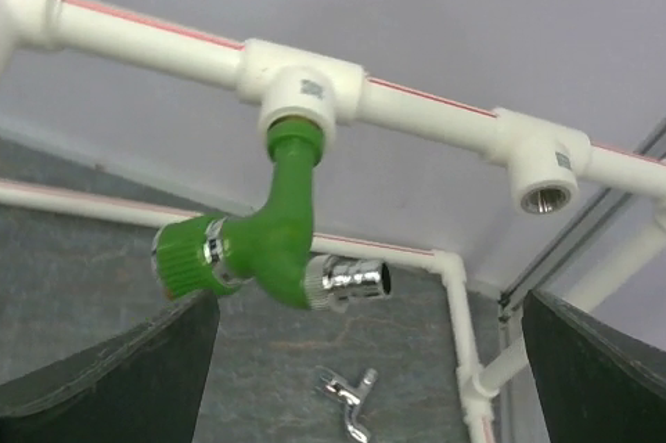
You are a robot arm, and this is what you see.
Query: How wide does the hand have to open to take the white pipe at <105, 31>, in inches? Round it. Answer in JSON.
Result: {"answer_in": 1}
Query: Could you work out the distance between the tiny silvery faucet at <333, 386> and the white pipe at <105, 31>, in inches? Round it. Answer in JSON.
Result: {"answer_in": 17}
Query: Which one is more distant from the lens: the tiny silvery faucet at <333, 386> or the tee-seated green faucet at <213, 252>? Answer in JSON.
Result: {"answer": "tiny silvery faucet"}
